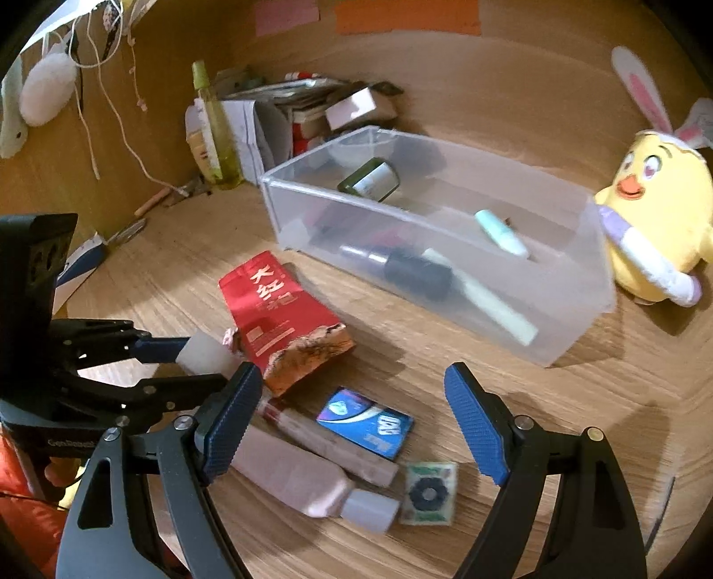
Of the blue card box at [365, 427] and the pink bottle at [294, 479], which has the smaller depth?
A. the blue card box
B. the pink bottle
B. the pink bottle

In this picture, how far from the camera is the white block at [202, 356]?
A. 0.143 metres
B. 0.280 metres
A. 0.143 metres

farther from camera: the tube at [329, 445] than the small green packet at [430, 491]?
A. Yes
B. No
A. Yes

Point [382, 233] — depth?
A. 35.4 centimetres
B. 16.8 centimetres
B. 16.8 centimetres

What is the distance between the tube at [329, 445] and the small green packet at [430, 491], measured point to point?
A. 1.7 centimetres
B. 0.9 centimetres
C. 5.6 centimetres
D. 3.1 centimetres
C. 5.6 centimetres

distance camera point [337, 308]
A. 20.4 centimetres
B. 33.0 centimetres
A. 20.4 centimetres

